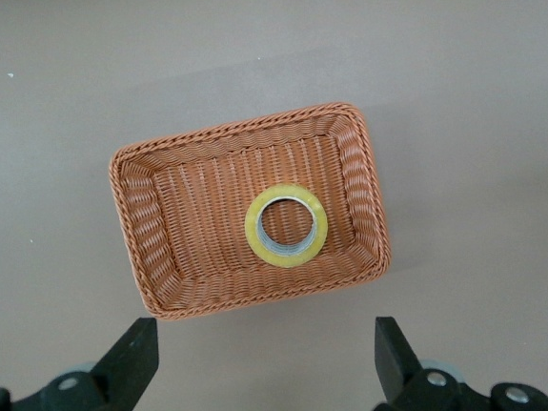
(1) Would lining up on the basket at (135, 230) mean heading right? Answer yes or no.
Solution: no
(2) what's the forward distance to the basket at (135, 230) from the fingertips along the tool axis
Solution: 32.7 centimetres
